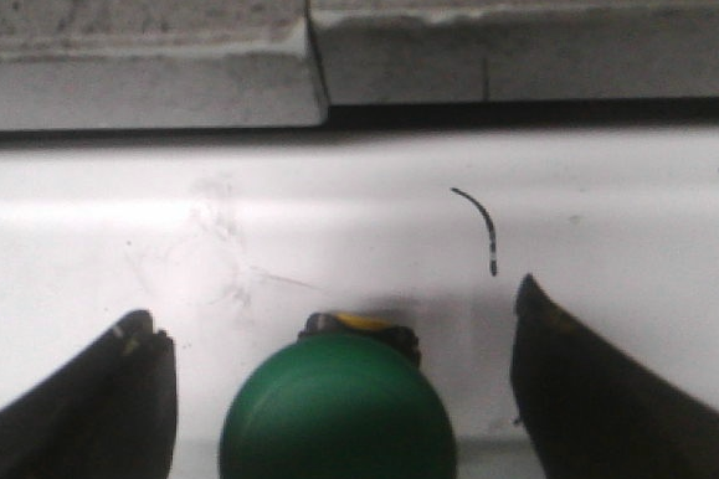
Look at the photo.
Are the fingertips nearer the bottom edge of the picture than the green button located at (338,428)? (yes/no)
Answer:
no
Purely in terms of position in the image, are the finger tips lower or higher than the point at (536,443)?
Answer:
higher
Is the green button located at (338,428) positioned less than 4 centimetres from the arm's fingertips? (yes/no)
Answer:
yes
